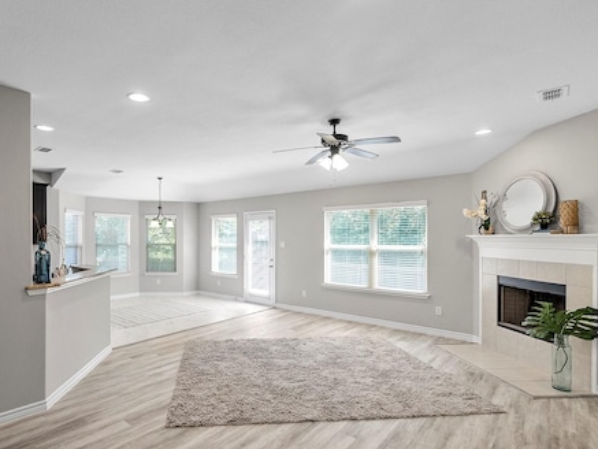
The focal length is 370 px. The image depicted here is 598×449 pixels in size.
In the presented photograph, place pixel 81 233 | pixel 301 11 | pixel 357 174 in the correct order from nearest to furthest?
pixel 301 11
pixel 357 174
pixel 81 233

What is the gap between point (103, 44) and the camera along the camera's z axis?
209cm

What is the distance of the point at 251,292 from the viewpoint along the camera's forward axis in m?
8.20

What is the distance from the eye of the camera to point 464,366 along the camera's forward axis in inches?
177

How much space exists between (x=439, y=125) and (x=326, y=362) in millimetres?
2884

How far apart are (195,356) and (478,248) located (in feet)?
13.5

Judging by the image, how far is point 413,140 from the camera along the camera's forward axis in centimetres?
464

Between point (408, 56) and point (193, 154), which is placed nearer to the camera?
point (408, 56)

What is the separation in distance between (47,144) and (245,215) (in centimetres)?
451

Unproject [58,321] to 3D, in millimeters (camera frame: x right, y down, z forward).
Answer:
(-2201, 882, 3041)

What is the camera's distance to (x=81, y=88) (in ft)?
8.85

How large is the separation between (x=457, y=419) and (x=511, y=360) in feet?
6.19

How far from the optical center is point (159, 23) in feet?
6.32

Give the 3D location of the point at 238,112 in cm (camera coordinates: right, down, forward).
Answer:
(-58, -104, 341)

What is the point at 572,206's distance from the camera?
13.2 ft

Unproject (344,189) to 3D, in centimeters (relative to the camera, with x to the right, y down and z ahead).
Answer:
(74, -62, 679)

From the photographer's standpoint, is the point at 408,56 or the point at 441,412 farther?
the point at 441,412

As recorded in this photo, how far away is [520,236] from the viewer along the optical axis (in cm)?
457

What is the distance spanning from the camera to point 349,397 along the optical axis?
3456mm

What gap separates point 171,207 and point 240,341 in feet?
15.8

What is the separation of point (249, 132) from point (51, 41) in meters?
2.22

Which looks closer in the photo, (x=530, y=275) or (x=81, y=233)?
(x=530, y=275)

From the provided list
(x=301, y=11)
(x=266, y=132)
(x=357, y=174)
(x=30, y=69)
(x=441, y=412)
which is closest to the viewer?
(x=301, y=11)
